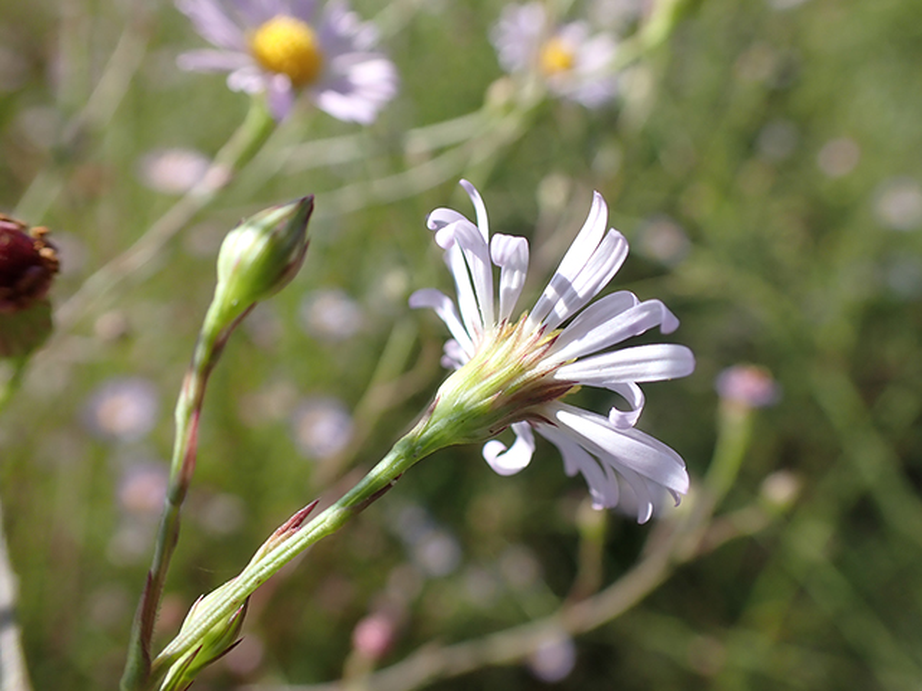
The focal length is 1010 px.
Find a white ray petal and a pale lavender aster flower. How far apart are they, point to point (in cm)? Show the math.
White ray petal: pixel (630, 366), depth ≈ 4.8 cm
Pale lavender aster flower: pixel (552, 356), depth ≈ 5.0 cm
Difference in the image plane ≈ 0.4 cm
Depth difference = 5.0 - 4.8 = 0.2 cm
Straight-line distance = sqrt(difference in the image plane^2 + depth difference^2) = sqrt(0.4^2 + 0.2^2) = 0.4 cm
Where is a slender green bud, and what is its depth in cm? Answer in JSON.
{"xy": [261, 258], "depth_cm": 4.7}
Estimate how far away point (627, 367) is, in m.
0.048
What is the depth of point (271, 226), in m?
0.048
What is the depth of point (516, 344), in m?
0.050
